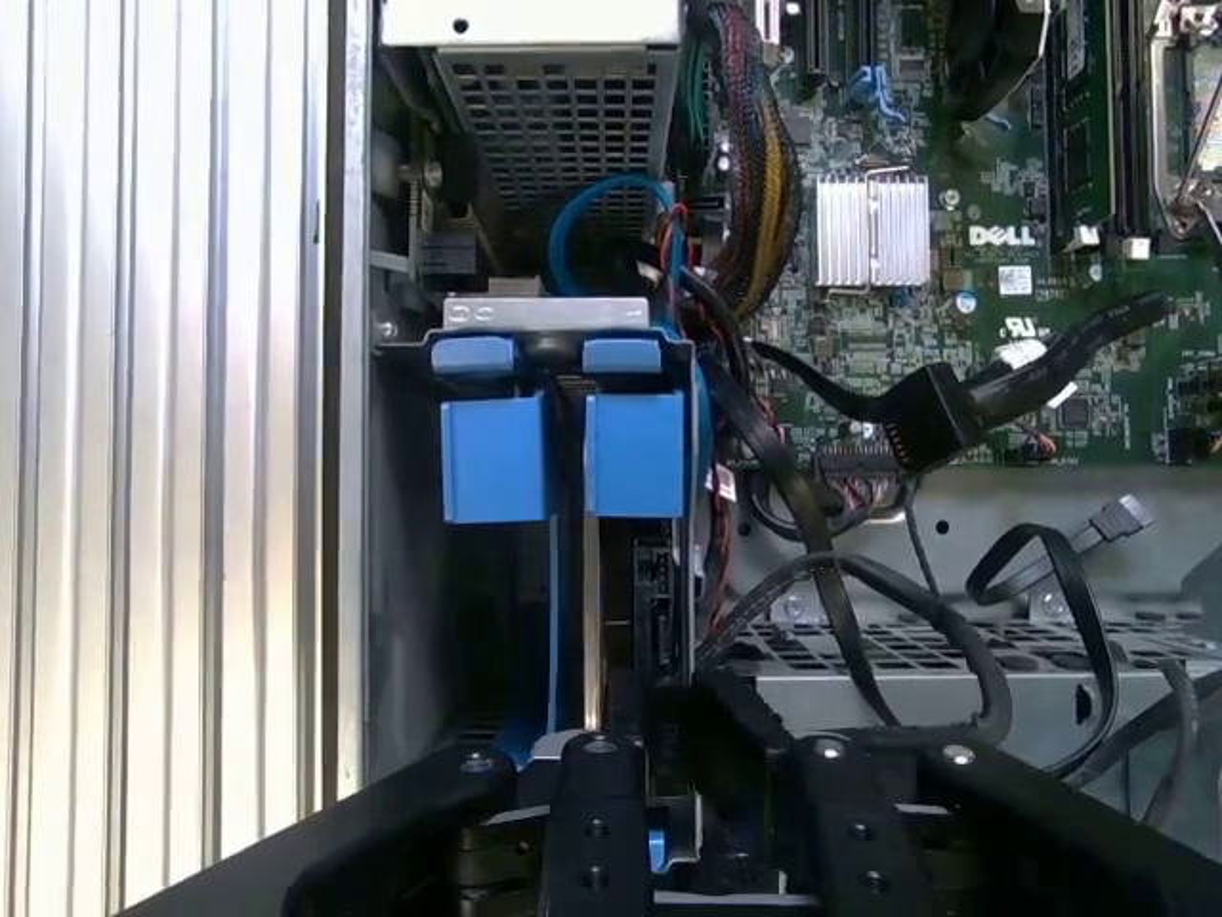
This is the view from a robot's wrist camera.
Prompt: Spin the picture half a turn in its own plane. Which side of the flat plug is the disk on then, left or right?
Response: right

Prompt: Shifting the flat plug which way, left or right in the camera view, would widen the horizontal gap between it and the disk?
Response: right

